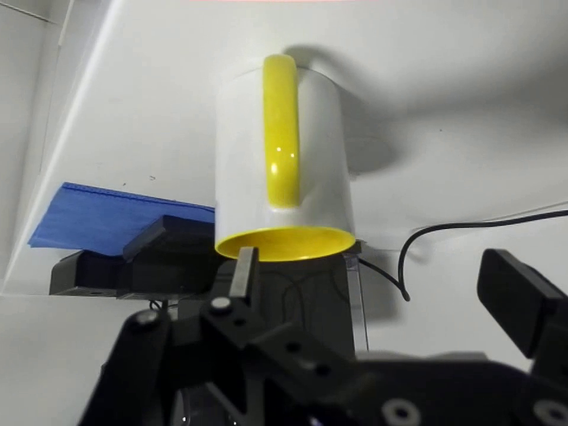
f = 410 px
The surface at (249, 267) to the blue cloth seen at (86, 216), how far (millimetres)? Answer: 374 millimetres
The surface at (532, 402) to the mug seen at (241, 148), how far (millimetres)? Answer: 178 millimetres
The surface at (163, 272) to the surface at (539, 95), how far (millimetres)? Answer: 461 millimetres
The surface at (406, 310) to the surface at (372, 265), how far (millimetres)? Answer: 113 millimetres
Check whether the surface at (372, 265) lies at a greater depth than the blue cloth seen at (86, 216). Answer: Yes
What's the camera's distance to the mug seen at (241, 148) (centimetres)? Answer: 22.1 centimetres
